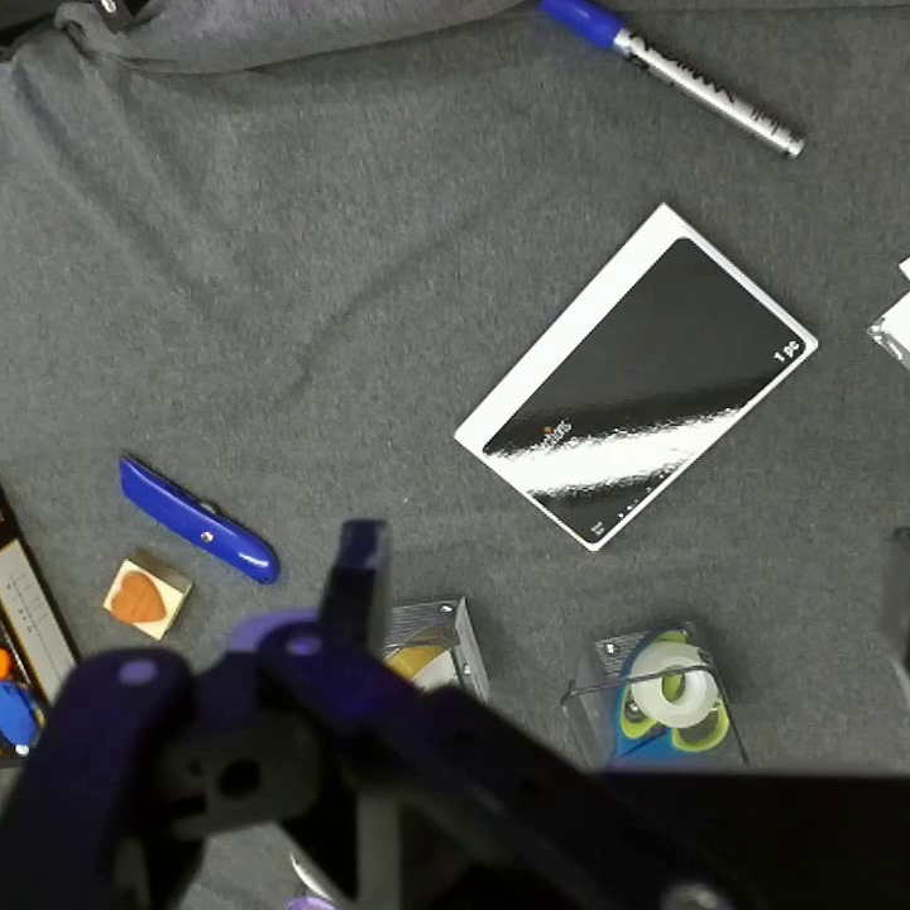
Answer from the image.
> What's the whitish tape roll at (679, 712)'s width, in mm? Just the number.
51
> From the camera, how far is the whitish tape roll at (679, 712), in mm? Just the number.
605
